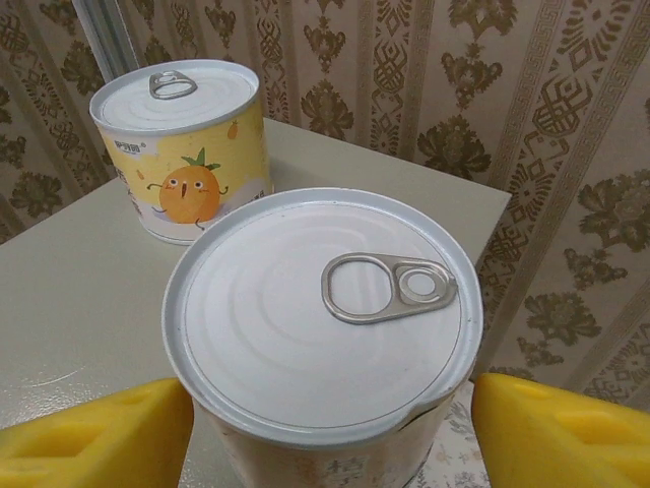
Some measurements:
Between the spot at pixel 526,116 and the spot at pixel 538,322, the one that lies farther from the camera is the spot at pixel 538,322.
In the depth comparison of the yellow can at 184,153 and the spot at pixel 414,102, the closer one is the yellow can at 184,153.
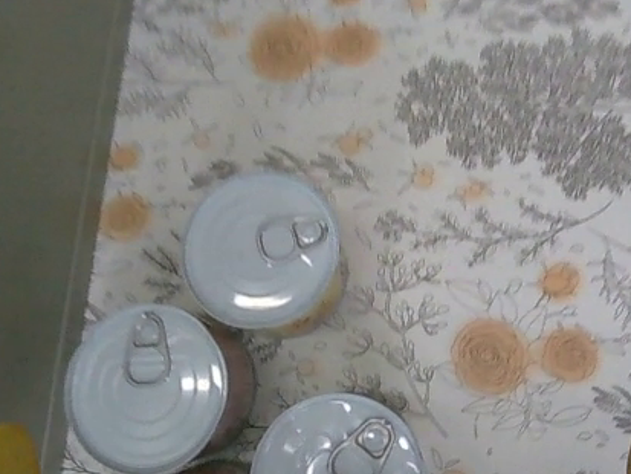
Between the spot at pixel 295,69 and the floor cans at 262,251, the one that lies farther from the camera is the spot at pixel 295,69.
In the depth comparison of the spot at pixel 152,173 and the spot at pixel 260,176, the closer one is the spot at pixel 260,176.
